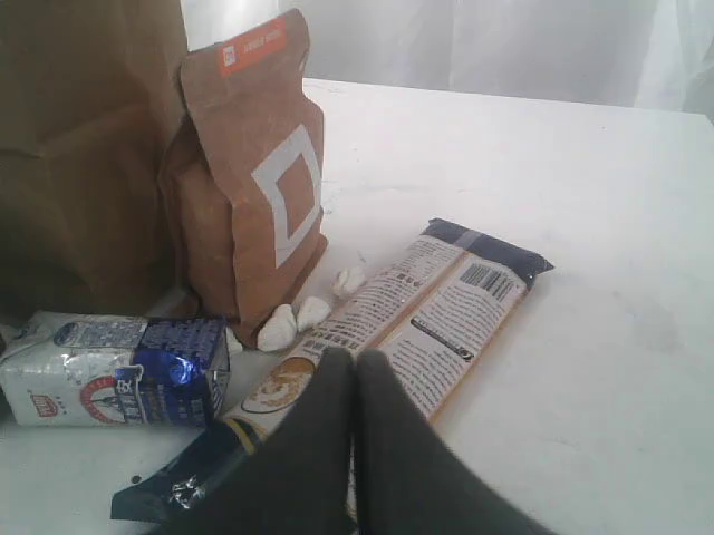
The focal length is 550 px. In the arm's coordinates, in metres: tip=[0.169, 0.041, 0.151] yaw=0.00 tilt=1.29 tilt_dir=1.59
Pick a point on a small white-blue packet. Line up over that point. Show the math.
Small white-blue packet: at (106, 373)
Going straight down, the gripper lands: below the picture
Gap right in the picture ≈ -0.124 m
Gap up in the picture ≈ 0.102 m
Picture right, in the arm's axes = (cos(yaw), sin(yaw)) = (cos(0.00), sin(0.00)) = (1.000, 0.000)
Picture up, in the arm's axes = (-sin(yaw), cos(yaw)) = (0.000, 1.000)
Move = gap right × picture right + gap up × picture up = -0.124 × (1.000, 0.000) + 0.102 × (0.000, 1.000) = (-0.124, 0.102) m
Goal = tip + move = (0.169, 0.041) + (-0.124, 0.102) = (0.045, 0.143) m
Length of the move = √((-0.124)² + 0.102²) = 0.161 m
Lined up before moving (within 0.02 m)? 0.161 ≥ 0.02, so no
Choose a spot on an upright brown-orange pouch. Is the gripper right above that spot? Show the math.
Upright brown-orange pouch: at (251, 167)
Going straight down, the gripper lands: below the picture
Gap right in the picture ≈ -0.057 m
Gap up in the picture ≈ 0.186 m
Picture right, in the arm's axes = (cos(yaw), sin(yaw)) = (cos(0.00), sin(0.00)) = (1.000, 0.000)
Picture up, in the arm's axes = (-sin(yaw), cos(yaw)) = (0.000, 1.000)
Move = gap right × picture right + gap up × picture up = -0.057 × (1.000, 0.000) + 0.186 × (0.000, 1.000) = (-0.057, 0.186) m
Goal = tip + move = (0.169, 0.041) + (-0.057, 0.186) = (0.112, 0.227) m
Length of the move = √((-0.057)² + 0.186²) = 0.195 m
Lined up (within 0.02 m)? 0.195 ≥ 0.02, so no
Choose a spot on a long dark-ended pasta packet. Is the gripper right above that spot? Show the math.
Long dark-ended pasta packet: at (446, 294)
Going straight down, the gripper lands: below the picture
Gap right in the picture ≈ 0.056 m
Gap up in the picture ≈ 0.193 m
Picture right, in the arm's axes = (cos(yaw), sin(yaw)) = (cos(0.00), sin(0.00)) = (1.000, 0.000)
Picture up, in the arm's axes = (-sin(yaw), cos(yaw)) = (0.000, 1.000)
Move = gap right × picture right + gap up × picture up = 0.056 × (1.000, 0.000) + 0.193 × (0.000, 1.000) = (0.056, 0.193) m
Goal = tip + move = (0.169, 0.041) + (0.056, 0.193) = (0.225, 0.234) m
Length of the move = √(0.056² + 0.193²) = 0.201 m
Lined up (within 0.02 m)? 0.201 ≥ 0.02, so no
